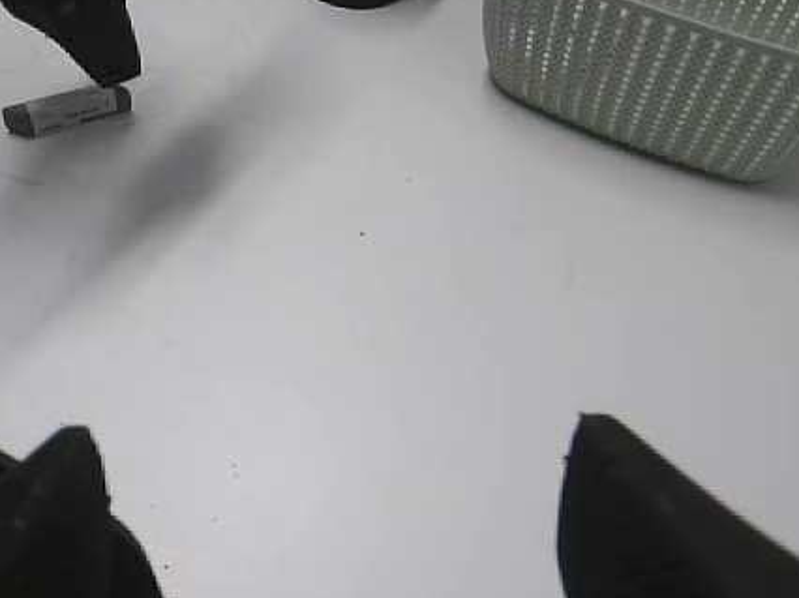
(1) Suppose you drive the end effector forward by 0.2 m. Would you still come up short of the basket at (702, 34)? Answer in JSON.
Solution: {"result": true}
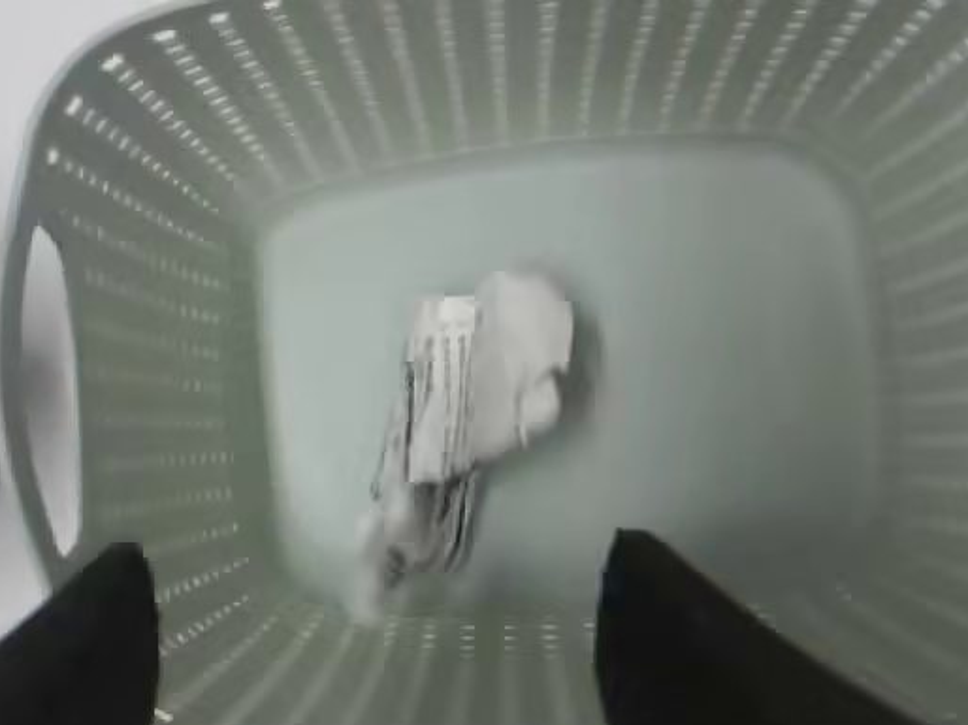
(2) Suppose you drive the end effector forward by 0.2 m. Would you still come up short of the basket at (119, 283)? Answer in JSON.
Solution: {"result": false}
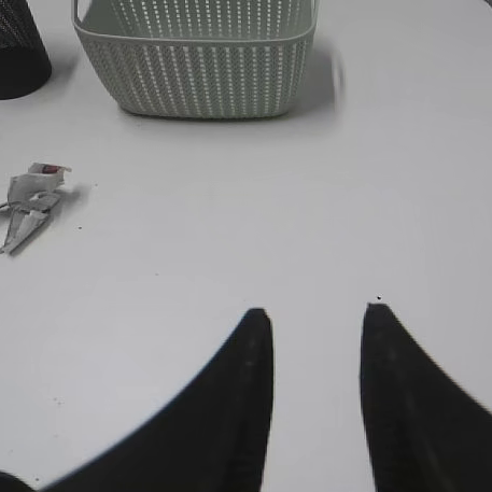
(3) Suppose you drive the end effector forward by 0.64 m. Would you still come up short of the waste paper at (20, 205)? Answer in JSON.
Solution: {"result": false}
